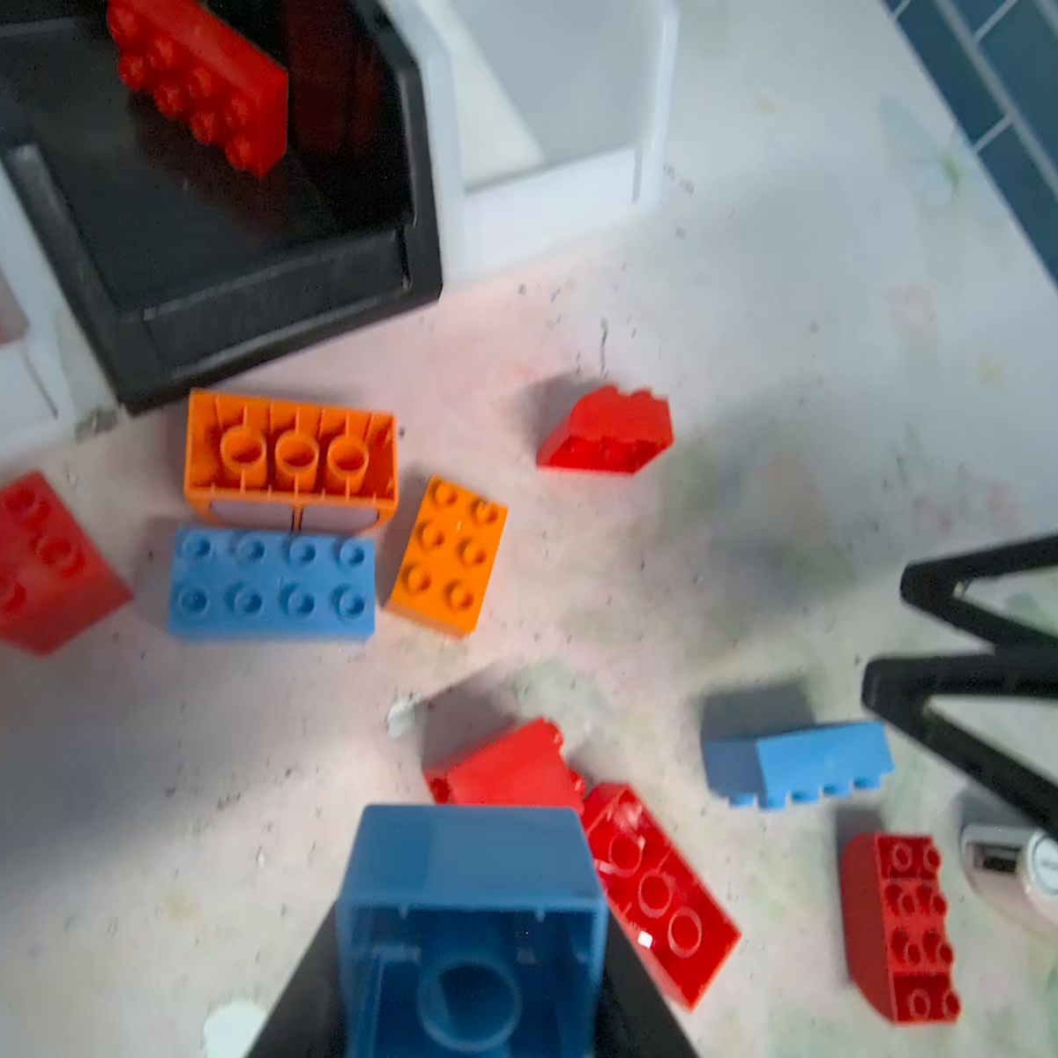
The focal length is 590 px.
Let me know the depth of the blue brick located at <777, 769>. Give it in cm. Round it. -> 22 cm
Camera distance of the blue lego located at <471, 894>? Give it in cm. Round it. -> 7 cm
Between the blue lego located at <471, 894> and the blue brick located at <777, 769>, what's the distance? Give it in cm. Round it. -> 19 cm
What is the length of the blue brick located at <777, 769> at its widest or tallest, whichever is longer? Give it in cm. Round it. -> 7 cm
